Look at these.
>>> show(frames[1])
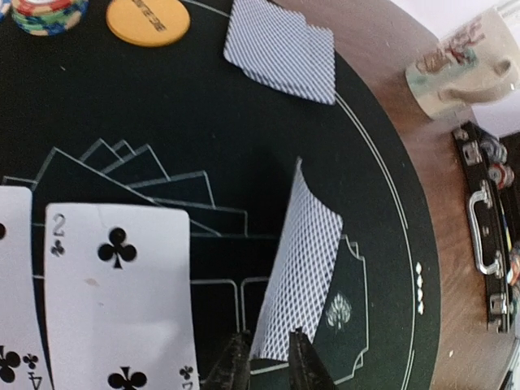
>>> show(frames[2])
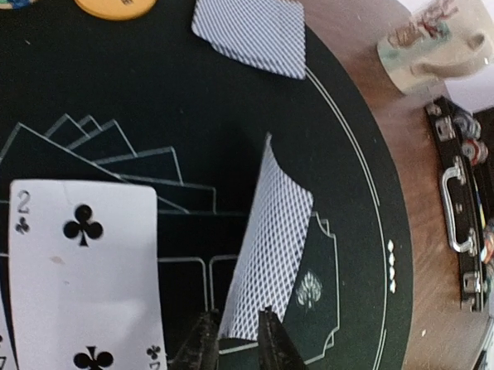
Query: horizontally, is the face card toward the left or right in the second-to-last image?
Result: left
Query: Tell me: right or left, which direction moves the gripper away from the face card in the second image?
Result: right
